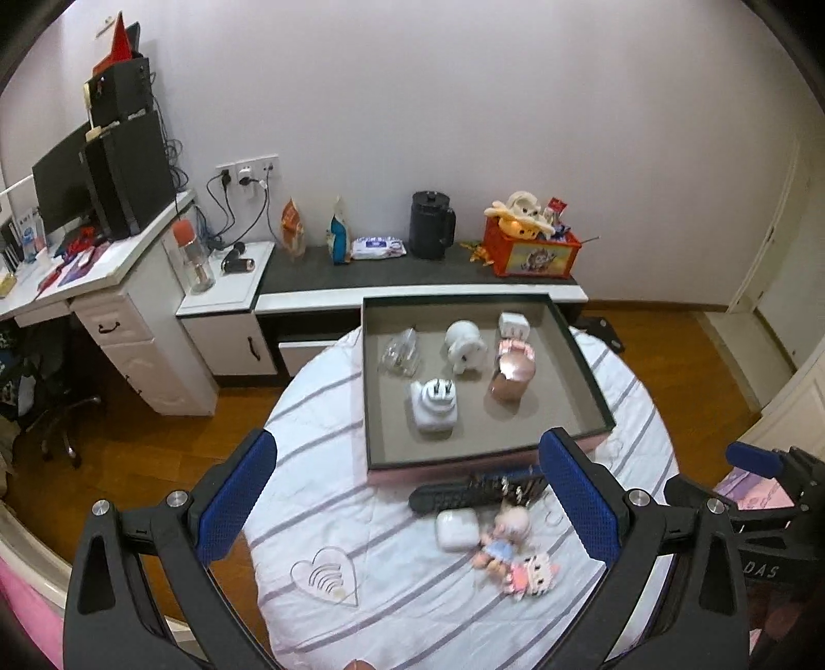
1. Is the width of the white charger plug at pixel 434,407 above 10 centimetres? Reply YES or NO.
NO
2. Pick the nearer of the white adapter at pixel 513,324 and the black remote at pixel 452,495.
It's the black remote.
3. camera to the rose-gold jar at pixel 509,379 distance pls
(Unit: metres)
About 0.342 metres from the camera.
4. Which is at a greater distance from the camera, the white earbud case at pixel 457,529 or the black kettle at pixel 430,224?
The black kettle is the farther one.
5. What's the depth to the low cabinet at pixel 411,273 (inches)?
I'd estimate 42.0 inches.
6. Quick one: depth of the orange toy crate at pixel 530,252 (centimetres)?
About 102.4 centimetres from the camera.
